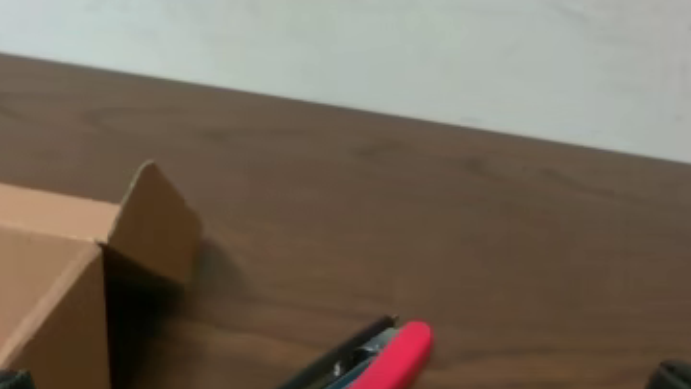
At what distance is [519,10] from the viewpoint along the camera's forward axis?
1.841 feet

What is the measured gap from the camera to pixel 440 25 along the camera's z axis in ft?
1.875

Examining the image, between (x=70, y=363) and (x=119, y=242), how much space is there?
0.051 meters

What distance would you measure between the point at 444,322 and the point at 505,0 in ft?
1.061

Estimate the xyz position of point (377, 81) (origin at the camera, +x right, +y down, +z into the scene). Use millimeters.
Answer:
(30, -109, 601)

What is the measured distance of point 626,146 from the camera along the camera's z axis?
2.046ft

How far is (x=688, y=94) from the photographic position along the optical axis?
0.593 metres

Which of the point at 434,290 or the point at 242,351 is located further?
the point at 434,290

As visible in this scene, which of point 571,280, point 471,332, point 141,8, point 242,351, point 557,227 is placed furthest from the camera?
point 141,8

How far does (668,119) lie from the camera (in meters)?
0.607

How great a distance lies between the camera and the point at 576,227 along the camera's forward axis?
489 millimetres

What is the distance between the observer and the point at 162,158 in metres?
0.483

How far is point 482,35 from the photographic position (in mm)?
574

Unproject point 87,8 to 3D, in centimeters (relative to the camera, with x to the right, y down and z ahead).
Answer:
(-24.0, -17.3, 57.0)

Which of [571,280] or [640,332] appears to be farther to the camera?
[571,280]

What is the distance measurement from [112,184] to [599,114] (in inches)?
17.80

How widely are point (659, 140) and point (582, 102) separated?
90 millimetres

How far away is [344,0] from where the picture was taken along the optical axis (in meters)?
0.558

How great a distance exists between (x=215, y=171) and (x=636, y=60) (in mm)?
397

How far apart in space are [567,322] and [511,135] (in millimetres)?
277

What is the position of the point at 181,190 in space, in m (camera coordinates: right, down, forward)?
(-0.119, -0.003, 0.450)

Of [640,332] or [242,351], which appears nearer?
[242,351]

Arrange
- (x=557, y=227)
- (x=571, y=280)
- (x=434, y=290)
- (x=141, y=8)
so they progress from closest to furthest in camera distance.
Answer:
(x=434, y=290), (x=571, y=280), (x=557, y=227), (x=141, y=8)
